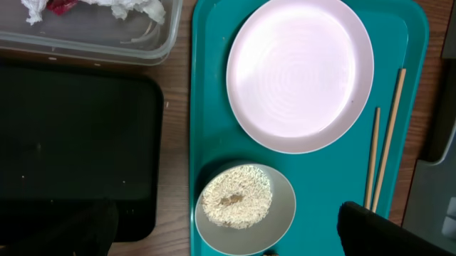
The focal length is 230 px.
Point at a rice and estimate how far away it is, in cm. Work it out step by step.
Location: (236, 194)
Endpoints: (207, 216), (268, 181)
Size in pixels = sqrt((268 - 207)^2 + (216 - 181)^2) = 70 px
Actual size ≈ 9.0 cm
Distance from the camera = focal length * actual size / size in pixels = 230 * 9.0 / 70 = 29.6 cm
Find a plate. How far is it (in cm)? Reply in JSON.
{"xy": [300, 67], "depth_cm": 28.3}
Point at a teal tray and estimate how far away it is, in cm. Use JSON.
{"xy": [325, 173], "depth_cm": 33.1}
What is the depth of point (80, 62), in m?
0.241
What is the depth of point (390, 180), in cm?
34.4
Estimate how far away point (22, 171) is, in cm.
25.4
